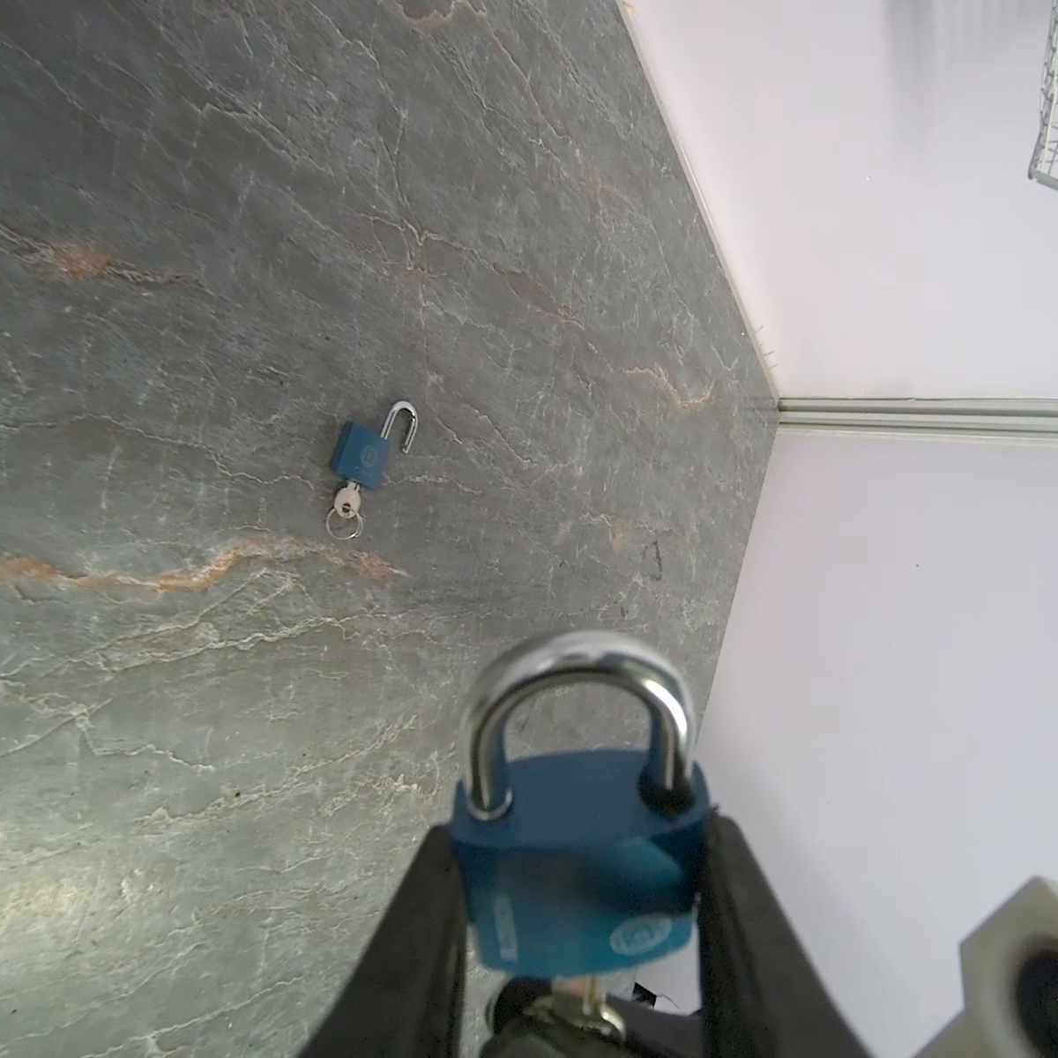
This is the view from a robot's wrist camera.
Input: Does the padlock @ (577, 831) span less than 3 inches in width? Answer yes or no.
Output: Yes
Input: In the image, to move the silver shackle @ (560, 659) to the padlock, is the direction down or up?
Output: Down
